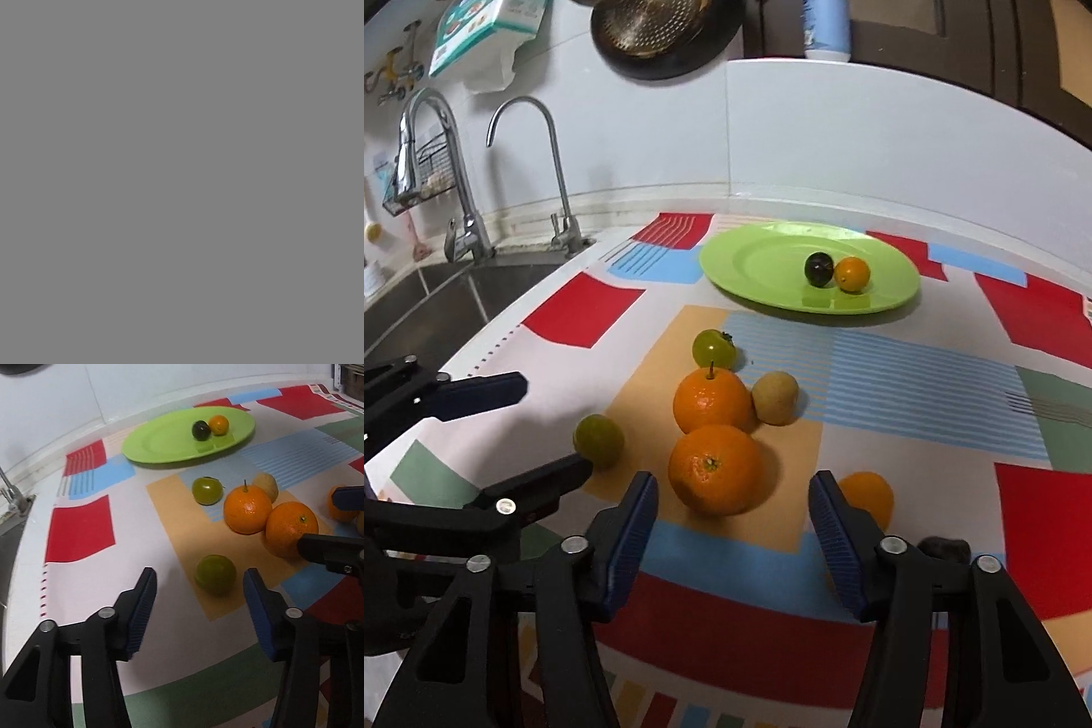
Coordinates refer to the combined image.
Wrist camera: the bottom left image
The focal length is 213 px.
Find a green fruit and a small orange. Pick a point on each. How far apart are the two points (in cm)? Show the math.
Green fruit: at (215, 574), depth ≈ 12.9 cm
Small orange: at (218, 424), depth ≈ 29.2 cm
Difference across the image ≈ 17.5 cm
Depth difference = 29.2 - 12.9 = 16.3 cm
Total distance = sqrt(difference across the image^2 + depth difference^2) = sqrt(17.5^2 + 16.3^2) = 23.9 cm
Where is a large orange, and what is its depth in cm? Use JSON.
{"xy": [290, 527], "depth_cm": 13.2}
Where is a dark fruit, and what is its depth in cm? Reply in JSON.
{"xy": [201, 430], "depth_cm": 29.0}
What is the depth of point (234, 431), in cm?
30.4
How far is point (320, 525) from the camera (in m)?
0.166
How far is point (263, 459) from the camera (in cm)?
25.1
